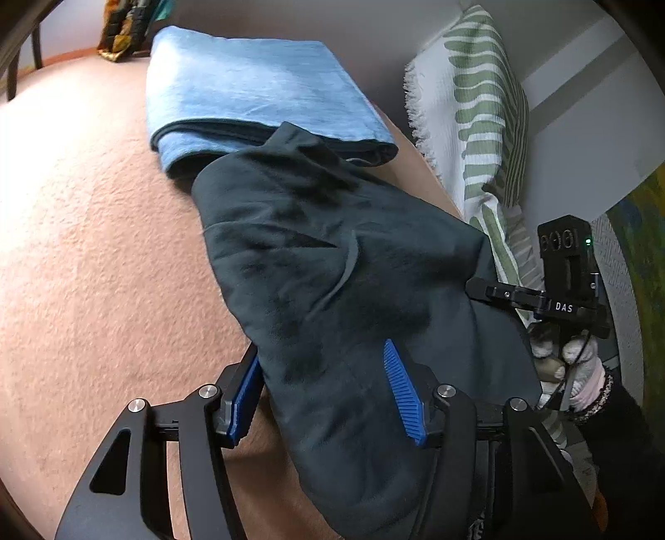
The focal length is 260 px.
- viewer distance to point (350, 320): 4.8in
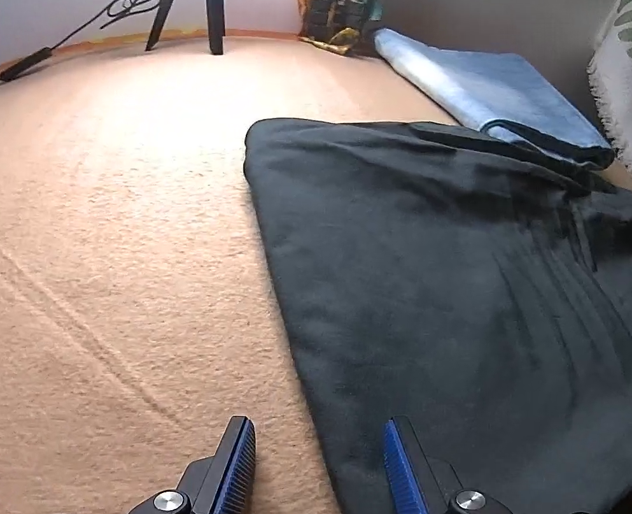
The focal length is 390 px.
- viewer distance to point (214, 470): 3.2in
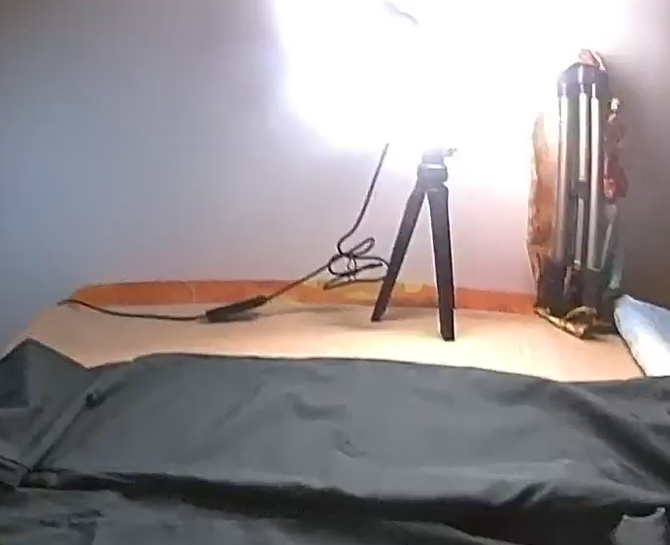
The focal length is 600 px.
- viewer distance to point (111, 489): 14.4in
